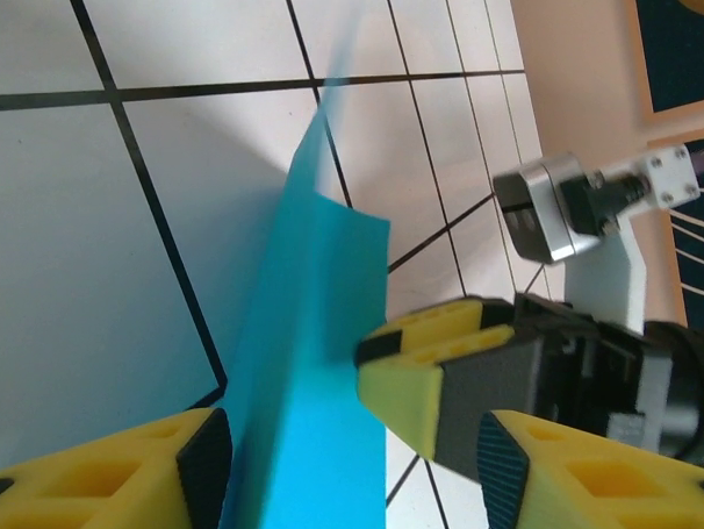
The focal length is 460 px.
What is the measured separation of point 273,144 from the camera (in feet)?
0.62

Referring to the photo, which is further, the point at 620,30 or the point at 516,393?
the point at 620,30

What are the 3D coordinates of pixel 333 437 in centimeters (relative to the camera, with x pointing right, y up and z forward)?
(-0.8, -7.4, 19.7)

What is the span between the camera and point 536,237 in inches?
7.34

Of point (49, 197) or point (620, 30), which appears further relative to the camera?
point (620, 30)

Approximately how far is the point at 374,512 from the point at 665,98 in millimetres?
565

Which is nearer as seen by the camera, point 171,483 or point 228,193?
point 171,483

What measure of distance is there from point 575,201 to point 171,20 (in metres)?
0.16

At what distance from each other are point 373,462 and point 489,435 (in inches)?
5.62

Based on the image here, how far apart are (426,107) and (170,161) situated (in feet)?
0.67

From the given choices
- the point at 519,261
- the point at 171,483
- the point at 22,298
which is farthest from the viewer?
the point at 519,261

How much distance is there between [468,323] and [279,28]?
157mm

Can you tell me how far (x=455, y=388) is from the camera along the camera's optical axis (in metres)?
0.16

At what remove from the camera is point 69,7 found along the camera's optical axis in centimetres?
12.9

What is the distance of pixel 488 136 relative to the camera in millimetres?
395

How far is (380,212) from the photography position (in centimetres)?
24.8

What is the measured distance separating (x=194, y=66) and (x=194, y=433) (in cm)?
13.3

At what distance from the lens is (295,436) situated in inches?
7.09

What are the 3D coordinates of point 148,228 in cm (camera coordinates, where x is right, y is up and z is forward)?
(-6.3, 1.1, 14.2)

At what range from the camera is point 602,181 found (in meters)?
0.17

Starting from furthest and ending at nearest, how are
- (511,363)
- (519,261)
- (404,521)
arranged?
(519,261) > (404,521) > (511,363)

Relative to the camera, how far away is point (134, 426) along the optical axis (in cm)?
13.2

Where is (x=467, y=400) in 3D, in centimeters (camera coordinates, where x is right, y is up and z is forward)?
(4.0, -4.7, 15.9)
